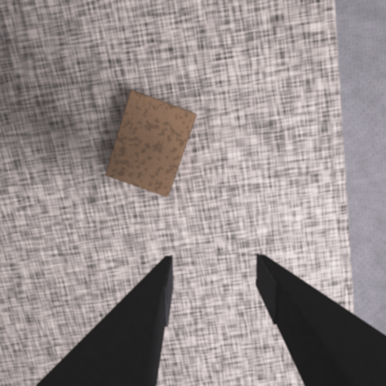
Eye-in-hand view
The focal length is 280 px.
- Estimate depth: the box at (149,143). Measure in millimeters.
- Roughly 213 millimeters from the viewpoint.
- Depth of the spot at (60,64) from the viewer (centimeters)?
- 22.8 centimeters or so.
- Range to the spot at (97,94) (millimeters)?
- Somewhere near 231 millimeters.
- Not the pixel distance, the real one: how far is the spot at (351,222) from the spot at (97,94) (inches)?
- Around 47.4 inches, point to point.
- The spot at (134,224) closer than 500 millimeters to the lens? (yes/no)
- Yes.
